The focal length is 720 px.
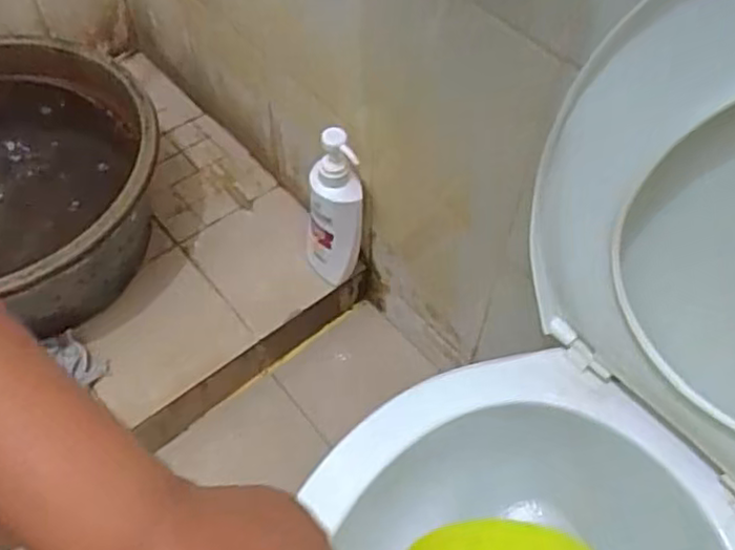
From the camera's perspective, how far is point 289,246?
40.48 inches

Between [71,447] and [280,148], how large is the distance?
0.835 meters

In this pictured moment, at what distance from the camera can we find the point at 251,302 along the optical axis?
99.1cm

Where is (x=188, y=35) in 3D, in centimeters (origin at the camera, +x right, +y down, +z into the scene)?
(-28.4, -38.0, 113.6)

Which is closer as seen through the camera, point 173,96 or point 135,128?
point 135,128

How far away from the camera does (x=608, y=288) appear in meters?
0.577

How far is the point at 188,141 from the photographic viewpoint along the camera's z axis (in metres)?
1.199

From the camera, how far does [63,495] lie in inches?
9.30

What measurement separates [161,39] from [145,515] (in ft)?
3.618

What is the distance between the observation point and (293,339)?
1.021m

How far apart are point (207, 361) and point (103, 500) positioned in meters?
0.716

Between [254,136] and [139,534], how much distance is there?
928 millimetres

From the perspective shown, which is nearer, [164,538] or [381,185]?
[164,538]

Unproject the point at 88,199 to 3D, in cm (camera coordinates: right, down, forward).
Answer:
(-40.7, -11.0, 104.8)

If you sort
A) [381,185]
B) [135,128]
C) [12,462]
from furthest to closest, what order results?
[135,128]
[381,185]
[12,462]

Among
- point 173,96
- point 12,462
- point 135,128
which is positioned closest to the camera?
point 12,462

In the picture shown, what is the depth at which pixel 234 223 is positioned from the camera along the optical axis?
107.8 cm

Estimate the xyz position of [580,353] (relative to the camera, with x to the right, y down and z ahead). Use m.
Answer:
(0.185, 0.068, 0.623)

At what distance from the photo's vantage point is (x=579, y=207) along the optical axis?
1.821ft

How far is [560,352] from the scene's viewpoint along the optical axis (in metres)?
0.633

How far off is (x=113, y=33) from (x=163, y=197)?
14.45 inches

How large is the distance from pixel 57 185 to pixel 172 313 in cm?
26.5

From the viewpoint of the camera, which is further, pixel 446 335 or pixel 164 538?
pixel 446 335
